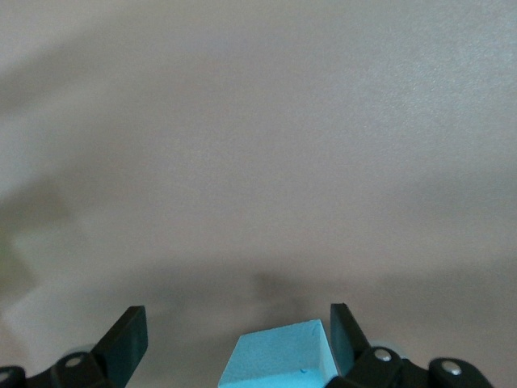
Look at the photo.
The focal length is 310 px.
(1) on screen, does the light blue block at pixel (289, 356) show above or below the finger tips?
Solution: Below
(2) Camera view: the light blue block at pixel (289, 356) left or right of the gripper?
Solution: Right
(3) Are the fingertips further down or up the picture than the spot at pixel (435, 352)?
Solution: Up
